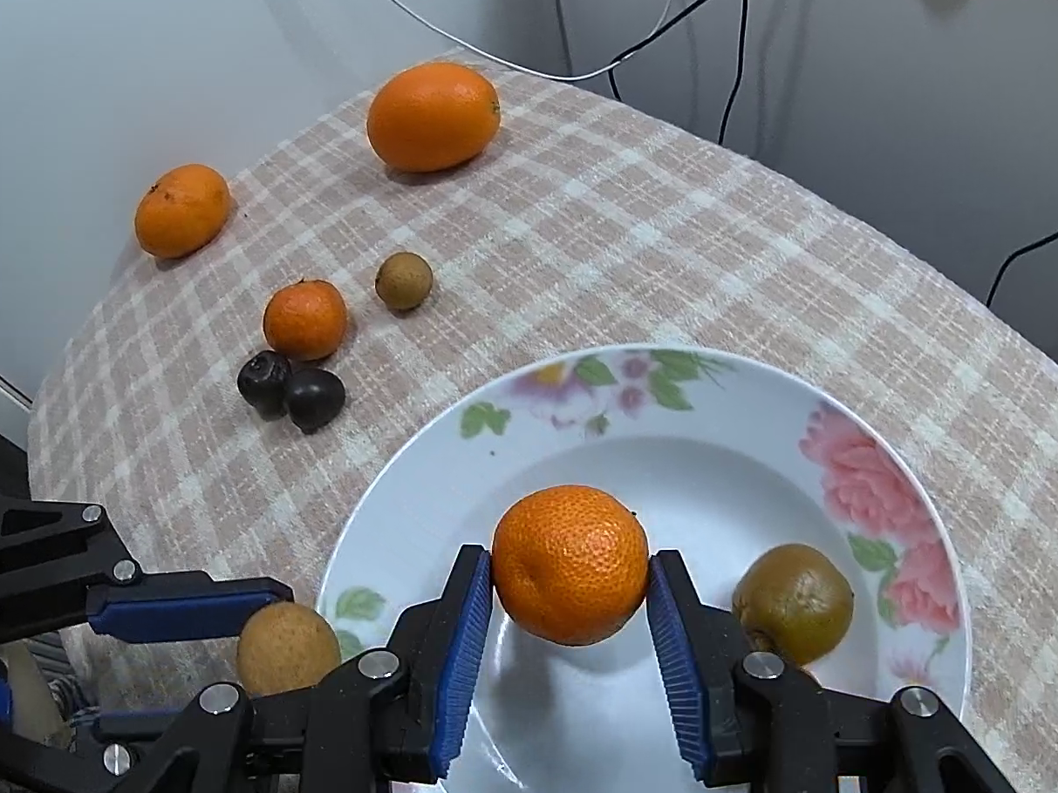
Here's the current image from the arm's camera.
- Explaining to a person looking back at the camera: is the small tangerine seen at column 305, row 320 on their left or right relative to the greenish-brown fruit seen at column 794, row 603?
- Right
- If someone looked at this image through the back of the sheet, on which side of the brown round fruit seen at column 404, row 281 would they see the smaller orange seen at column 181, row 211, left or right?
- Right
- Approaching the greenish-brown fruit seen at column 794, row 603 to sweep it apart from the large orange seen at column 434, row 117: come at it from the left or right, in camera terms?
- Left
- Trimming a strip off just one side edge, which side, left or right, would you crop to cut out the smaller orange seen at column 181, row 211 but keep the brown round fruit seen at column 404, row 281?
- Left
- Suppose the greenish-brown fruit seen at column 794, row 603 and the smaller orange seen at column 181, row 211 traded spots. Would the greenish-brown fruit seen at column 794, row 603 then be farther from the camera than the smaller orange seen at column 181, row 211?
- Yes
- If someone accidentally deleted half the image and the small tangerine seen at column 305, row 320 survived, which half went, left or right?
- Right
